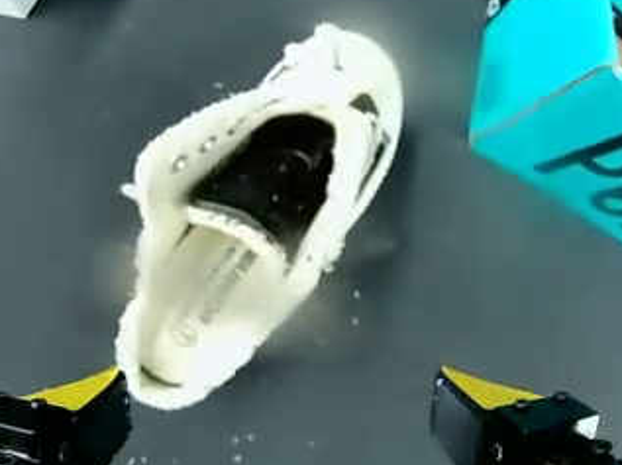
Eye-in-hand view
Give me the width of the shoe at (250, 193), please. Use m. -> 0.093 meters, roughly.
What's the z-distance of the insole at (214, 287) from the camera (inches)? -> Somewhere near 9.5 inches.
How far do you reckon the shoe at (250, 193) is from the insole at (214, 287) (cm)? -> approx 7.1 centimeters
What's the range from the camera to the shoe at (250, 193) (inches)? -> The depth is 7.8 inches.
